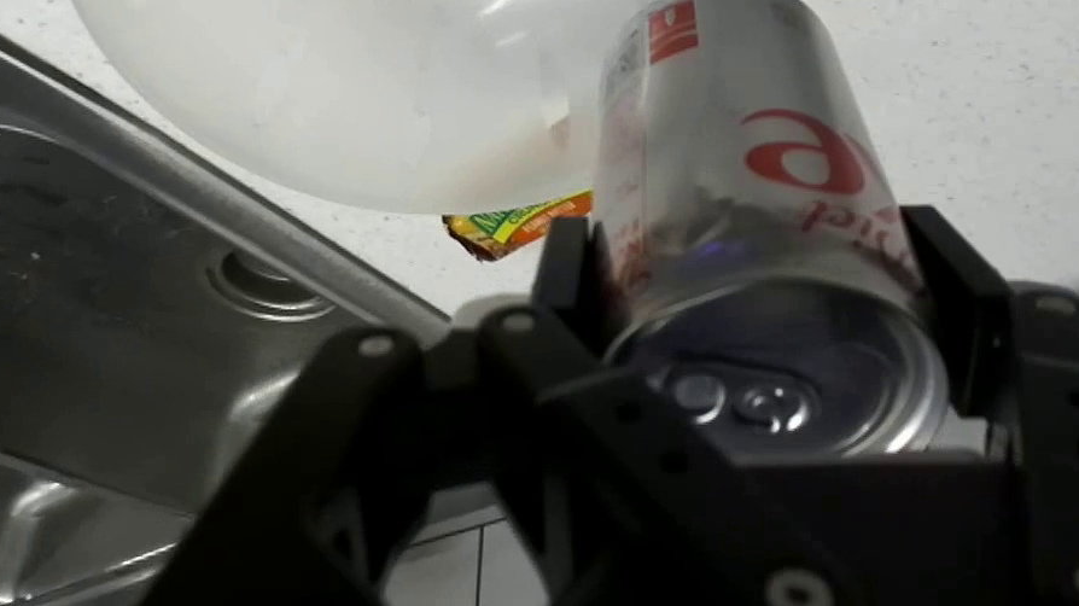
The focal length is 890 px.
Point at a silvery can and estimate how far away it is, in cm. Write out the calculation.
Position in the image: (740, 126)
Edge pixels: (607, 266), (891, 194)
Size in pixels = √((891 − 607)² + (266 − 194)²) = 293 px
Real size ≈ 4.9 cm
Depth = focal length × real size / size in pixels = 890 × 4.9 / 293 = 14.9 cm
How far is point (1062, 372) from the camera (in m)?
0.103
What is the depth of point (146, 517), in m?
0.887
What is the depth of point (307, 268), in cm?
49.8
